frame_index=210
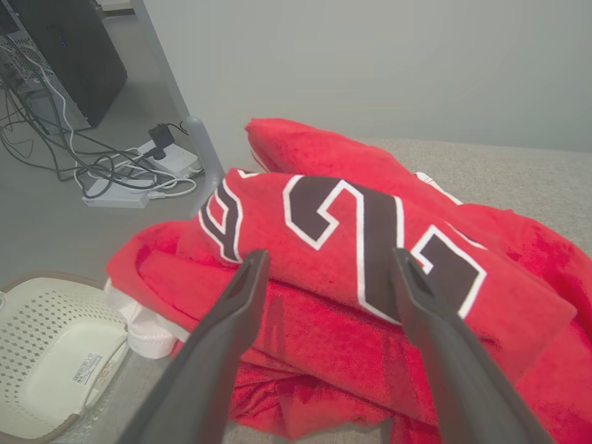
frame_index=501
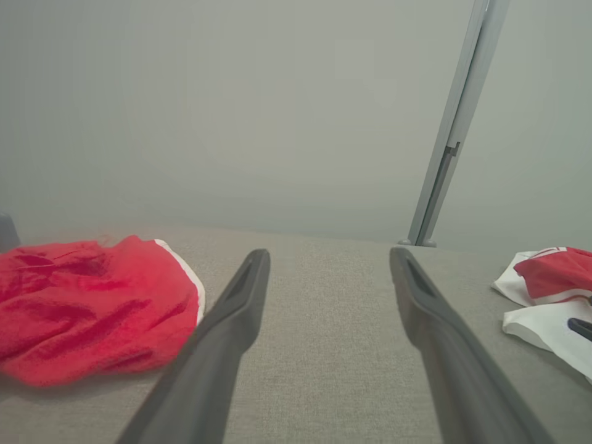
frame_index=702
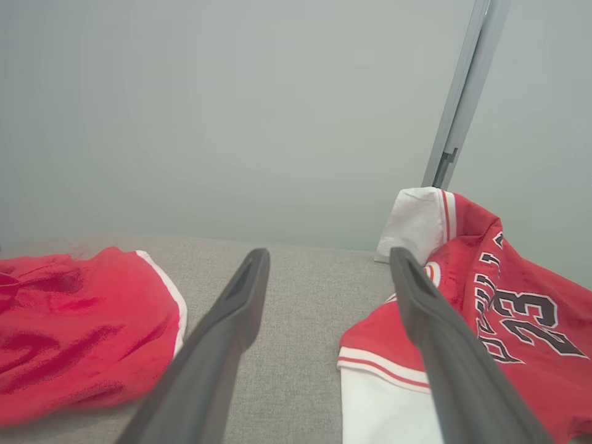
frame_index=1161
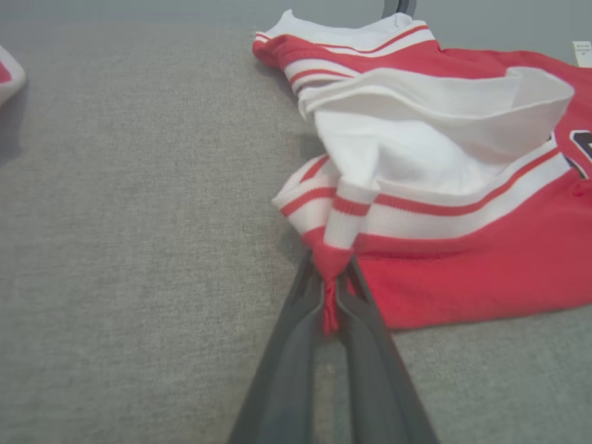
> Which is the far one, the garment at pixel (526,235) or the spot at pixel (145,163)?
The spot at pixel (145,163).
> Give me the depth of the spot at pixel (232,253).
12.3 centimeters.
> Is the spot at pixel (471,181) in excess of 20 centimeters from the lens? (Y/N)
N.
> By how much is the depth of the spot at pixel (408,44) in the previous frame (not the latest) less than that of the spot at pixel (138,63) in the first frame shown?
121.9 centimeters.
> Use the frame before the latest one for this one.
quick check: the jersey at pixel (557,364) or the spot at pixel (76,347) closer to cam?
The spot at pixel (76,347).
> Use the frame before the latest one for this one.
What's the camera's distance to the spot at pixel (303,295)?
31.9 centimeters.
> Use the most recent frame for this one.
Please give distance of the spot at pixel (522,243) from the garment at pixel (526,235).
0.6 centimeters.
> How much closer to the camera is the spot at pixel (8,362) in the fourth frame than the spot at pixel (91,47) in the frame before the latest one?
46.4 centimeters.
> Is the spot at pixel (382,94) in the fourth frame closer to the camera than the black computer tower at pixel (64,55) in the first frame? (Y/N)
Y.
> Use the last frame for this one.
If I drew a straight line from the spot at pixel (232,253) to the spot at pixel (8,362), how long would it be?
7.6 centimeters.
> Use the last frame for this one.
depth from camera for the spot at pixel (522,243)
12.1 centimeters.
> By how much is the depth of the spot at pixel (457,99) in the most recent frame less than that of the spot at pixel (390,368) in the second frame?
11.0 centimeters.
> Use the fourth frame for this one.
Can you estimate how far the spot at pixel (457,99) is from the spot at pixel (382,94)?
3.4 centimeters.
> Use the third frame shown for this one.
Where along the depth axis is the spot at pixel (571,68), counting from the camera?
57.3 centimeters.
